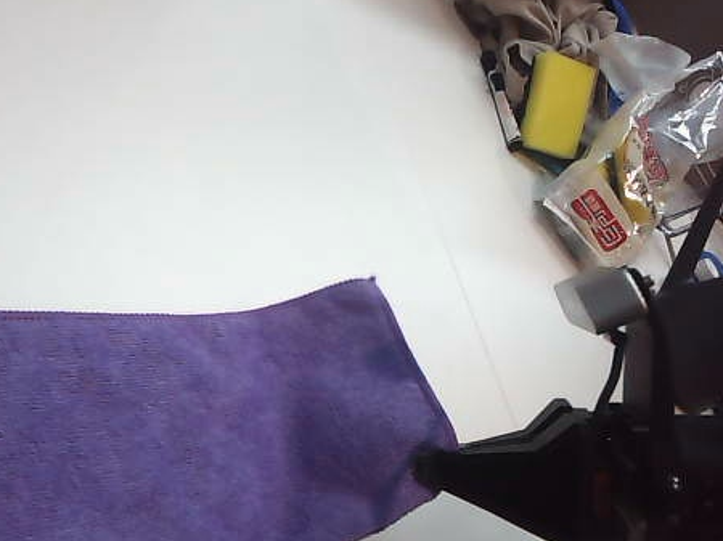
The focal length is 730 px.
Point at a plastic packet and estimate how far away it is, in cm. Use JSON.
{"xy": [611, 195], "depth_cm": 77.4}
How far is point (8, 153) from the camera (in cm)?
37.3
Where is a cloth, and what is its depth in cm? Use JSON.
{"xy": [522, 16], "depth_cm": 84.9}
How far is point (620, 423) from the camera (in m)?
0.338
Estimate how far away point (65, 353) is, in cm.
33.0
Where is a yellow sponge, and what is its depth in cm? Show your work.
Location: (561, 82)
Edge pixels: (545, 154), (567, 58)
Size in pixels = √((567 - 545)² + (154 - 58)²) = 98 px
True size ≈ 10.6 cm
Depth = focal length · true size / size in pixels = 730 · 10.6 / 98 = 79.0 cm
